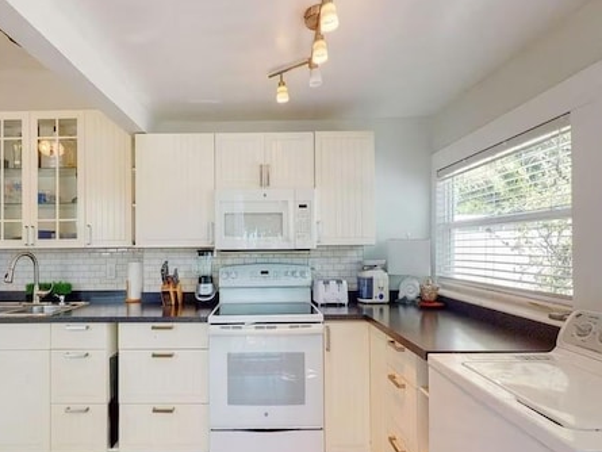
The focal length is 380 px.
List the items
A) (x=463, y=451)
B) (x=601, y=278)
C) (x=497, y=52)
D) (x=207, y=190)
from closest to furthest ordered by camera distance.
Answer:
(x=463, y=451) < (x=601, y=278) < (x=497, y=52) < (x=207, y=190)

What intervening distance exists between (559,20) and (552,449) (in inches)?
67.9

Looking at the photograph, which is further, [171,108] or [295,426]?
[171,108]

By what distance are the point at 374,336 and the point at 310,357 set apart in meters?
0.39

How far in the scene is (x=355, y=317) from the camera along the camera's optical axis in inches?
89.5

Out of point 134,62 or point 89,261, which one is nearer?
point 134,62

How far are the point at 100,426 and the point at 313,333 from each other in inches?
54.3

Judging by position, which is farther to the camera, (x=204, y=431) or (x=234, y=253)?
(x=234, y=253)

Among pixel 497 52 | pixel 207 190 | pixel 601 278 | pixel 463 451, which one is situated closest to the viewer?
pixel 463 451

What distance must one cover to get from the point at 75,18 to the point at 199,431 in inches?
87.0

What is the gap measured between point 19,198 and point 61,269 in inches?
23.1

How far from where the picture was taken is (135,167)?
103 inches

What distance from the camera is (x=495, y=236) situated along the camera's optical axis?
223cm

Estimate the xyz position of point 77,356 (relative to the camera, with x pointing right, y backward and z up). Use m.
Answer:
(-1.33, -2.16, -0.78)

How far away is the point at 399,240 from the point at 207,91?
1670 millimetres

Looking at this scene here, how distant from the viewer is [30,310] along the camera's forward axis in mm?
2617

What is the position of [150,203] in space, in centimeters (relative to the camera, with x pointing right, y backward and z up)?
(-106, -261, 15)

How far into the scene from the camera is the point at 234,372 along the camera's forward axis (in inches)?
84.9

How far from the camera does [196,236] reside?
262cm

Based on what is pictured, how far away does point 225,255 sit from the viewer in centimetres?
286

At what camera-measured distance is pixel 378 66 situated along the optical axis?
2160 mm

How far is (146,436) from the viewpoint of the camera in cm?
217

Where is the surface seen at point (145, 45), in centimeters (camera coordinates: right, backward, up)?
(-76, -185, 88)
